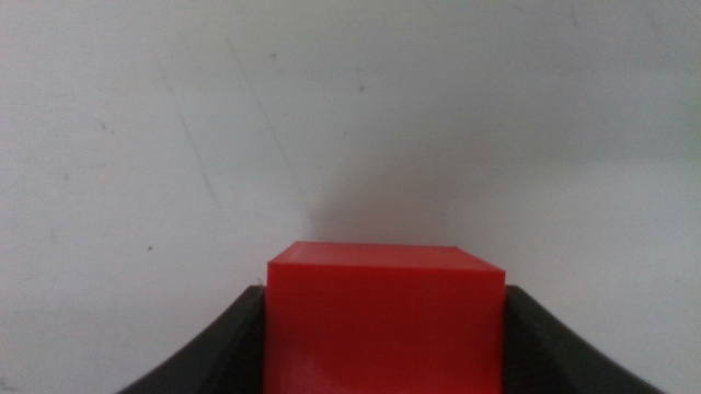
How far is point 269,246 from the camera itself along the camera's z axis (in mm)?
154

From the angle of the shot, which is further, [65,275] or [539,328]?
[65,275]

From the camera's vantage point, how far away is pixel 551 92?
16.1cm

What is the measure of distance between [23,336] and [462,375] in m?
0.132

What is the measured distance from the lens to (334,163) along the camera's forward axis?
15.6 cm

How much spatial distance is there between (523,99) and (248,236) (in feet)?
0.323

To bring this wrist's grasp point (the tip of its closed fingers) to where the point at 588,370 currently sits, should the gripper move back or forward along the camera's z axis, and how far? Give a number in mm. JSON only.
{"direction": "back", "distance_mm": 38}

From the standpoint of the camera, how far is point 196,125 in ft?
0.510

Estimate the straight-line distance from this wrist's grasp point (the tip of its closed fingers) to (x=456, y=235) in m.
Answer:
0.052

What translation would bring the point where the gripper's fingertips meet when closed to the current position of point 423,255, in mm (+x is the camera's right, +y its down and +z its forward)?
(13, -18, 7)

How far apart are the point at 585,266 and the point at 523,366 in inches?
2.94

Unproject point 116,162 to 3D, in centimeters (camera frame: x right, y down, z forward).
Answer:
(-7.0, -1.1, 15.4)

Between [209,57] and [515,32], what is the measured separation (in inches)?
3.90

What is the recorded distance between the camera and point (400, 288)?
0.336ft

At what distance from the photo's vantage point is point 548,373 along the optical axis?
8.8cm

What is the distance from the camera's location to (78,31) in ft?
0.512

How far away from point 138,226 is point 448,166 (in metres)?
0.099

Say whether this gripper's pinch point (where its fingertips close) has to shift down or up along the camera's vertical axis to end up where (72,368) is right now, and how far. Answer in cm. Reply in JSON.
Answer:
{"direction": "down", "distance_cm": 1.9}

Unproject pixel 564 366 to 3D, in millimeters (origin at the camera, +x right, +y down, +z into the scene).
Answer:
(37, 28, 82)

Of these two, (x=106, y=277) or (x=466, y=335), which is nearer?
(x=466, y=335)

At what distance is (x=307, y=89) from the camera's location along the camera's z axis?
0.517ft

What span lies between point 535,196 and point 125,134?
0.131 metres

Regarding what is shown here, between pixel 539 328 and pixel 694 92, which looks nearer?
pixel 539 328

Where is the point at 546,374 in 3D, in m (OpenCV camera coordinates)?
(0.036, 0.031, 0.088)

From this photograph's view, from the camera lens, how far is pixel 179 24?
157 mm
